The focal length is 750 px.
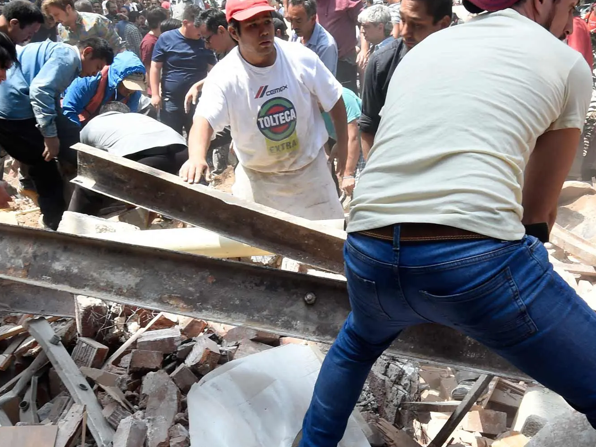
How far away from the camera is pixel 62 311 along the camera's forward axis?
3329 millimetres

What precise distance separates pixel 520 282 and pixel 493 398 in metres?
1.86

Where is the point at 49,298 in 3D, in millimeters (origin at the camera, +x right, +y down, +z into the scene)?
(-1022, 318, 3259)

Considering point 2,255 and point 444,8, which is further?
point 444,8

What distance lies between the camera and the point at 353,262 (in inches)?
73.0

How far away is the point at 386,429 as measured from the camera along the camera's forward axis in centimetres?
260

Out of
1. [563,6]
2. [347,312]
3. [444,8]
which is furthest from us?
[444,8]

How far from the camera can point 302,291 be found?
2.64m

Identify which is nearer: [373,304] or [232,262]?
[373,304]

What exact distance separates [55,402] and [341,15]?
5.46 m

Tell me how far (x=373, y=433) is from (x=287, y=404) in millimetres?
324

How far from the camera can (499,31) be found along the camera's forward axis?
1925 mm

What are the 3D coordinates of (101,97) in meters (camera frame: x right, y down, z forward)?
(-1.45, -0.93, 5.90)

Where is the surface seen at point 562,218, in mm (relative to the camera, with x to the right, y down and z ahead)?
(2336, -43, 6412)

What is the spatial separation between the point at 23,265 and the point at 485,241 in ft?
5.95

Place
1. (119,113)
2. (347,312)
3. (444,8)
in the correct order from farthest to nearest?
(119,113), (444,8), (347,312)

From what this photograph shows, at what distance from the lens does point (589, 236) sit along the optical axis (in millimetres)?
6165

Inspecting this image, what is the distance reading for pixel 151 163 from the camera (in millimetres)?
4586

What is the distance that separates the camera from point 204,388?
2.69 meters

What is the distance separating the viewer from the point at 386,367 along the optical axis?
3.18m

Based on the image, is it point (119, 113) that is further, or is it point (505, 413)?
point (119, 113)

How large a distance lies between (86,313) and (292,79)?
1.55m

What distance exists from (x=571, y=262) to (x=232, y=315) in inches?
138
